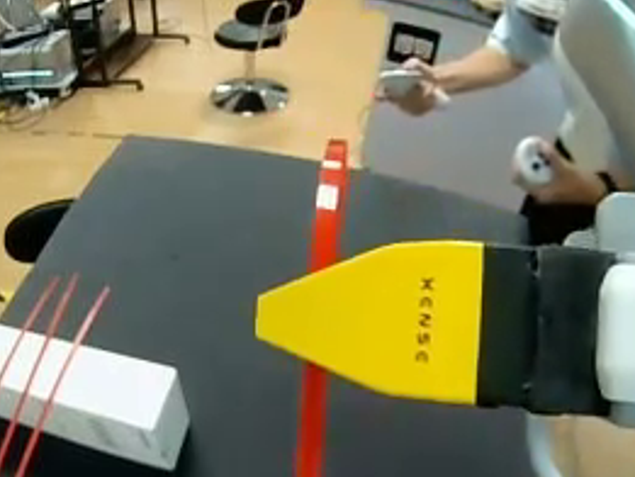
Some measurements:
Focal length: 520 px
**For the log: distance between point (178,419) and point (205,195)? (Unit: centimeters) Leave out the unit.**
38.1

**As seen in the photo, which lies farther from the camera: point (66,298) or point (395,456)?**
point (66,298)

**Let me know the depth of point (208,234). (Unit: centimeters) Leave out the unit.**
70.2

**Depth reading at point (47,122)? (Unit: centimeters) Leave out the unit.**
226.0

**Would you say point (205,195) sits under 170 cm away from the camera? Reply YES or NO.**
YES

**Let me know the depth of point (422,40). (Unit: centimeters) Leave out the unit.**
159.9

